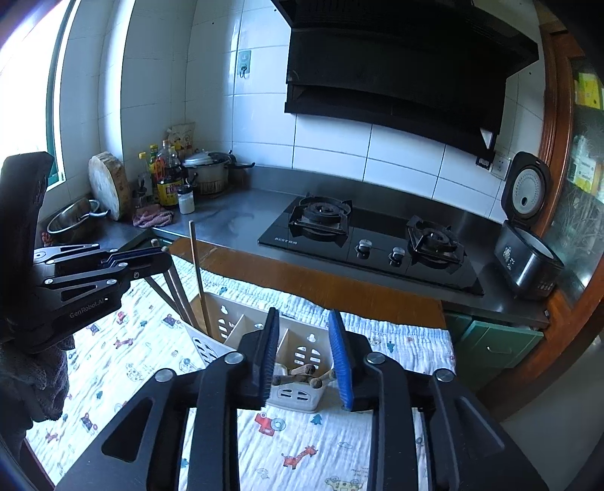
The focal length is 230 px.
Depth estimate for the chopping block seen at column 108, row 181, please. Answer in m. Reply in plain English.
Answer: From where the picture was taken, the chopping block seen at column 108, row 181 is about 0.616m away.
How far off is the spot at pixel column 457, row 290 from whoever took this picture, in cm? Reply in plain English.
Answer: In this image, the depth of the spot at pixel column 457, row 290 is roughly 58.1cm.
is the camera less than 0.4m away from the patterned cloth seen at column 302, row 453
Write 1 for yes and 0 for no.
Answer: 1
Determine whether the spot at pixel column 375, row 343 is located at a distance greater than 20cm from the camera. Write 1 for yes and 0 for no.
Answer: 1
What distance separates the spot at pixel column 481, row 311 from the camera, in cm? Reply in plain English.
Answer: Measured from the camera, the spot at pixel column 481, row 311 is 52.0cm away.
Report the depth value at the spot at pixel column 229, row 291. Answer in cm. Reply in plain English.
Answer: Measured from the camera, the spot at pixel column 229, row 291 is 49.5cm away.
